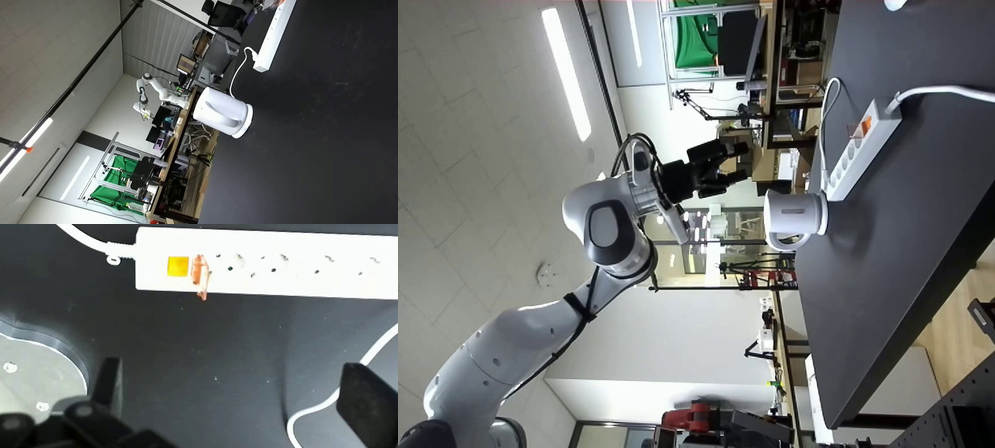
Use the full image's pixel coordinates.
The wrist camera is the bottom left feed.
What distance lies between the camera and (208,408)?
1.789 feet

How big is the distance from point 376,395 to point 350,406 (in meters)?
0.02

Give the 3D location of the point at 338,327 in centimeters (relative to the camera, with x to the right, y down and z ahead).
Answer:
(15.6, -0.9, 47.9)

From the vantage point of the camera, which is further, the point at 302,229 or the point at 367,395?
the point at 302,229

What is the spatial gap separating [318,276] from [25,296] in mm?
301

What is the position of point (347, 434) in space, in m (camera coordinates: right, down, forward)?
(0.206, 0.138, 0.597)

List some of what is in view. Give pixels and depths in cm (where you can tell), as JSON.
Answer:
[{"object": "grey slotted plate", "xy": [15, 388], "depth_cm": 47.4}, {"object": "thin white cable", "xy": [300, 414]}]

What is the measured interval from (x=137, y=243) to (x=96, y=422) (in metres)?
0.28

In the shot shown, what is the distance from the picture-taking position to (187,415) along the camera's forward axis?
1.811 ft

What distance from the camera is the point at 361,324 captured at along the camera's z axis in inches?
18.83

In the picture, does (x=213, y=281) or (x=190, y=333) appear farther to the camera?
(x=190, y=333)

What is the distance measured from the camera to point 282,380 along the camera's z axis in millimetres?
522

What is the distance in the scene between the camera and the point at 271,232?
40.3cm

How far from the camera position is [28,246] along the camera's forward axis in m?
0.39

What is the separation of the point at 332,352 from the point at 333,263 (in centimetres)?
14.1

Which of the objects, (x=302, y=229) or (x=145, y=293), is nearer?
(x=302, y=229)

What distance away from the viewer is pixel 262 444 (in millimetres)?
600

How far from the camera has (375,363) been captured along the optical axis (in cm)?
51.6
